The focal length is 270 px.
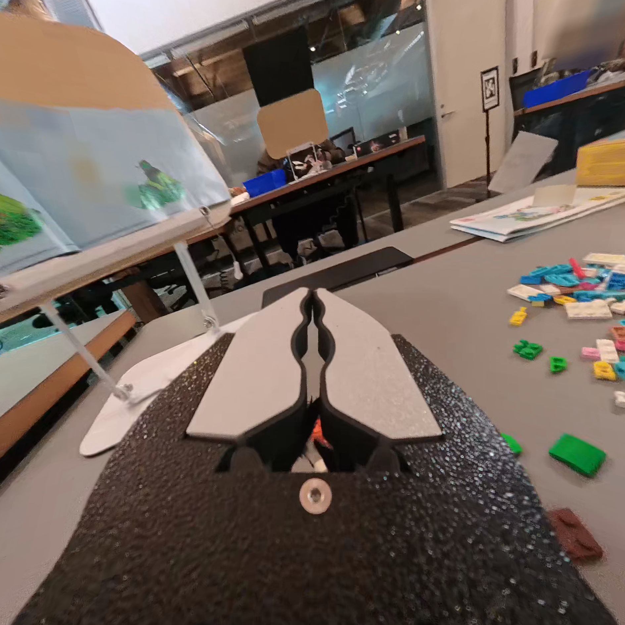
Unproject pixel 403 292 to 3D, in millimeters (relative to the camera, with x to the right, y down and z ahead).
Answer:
(116, -26, 340)

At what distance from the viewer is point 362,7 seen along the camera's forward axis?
285.8cm

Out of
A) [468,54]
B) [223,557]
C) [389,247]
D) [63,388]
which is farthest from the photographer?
[468,54]

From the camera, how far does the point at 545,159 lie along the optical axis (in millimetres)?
2095

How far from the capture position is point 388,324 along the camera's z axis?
292 millimetres

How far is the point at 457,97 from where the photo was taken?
330.7cm

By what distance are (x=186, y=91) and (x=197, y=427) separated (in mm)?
4228

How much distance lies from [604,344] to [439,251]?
25.4cm

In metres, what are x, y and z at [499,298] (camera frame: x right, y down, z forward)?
(0.189, -0.014, 0.270)

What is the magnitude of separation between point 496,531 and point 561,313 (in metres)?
0.259

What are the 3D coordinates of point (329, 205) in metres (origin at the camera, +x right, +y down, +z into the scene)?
(0.104, -0.640, 1.594)

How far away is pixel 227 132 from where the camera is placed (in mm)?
3188

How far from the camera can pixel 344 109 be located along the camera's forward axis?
3234mm

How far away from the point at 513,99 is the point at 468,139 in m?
1.084

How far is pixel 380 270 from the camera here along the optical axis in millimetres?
421

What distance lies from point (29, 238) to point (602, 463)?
39.7 centimetres

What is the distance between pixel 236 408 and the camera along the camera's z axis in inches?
2.74

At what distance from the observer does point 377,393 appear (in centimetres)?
7.4

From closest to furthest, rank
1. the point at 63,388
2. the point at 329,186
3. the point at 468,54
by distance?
1. the point at 63,388
2. the point at 329,186
3. the point at 468,54

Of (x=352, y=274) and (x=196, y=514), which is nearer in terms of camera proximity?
(x=196, y=514)

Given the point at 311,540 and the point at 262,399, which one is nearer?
the point at 311,540

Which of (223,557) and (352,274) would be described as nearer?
(223,557)

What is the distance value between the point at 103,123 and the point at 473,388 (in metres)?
0.421
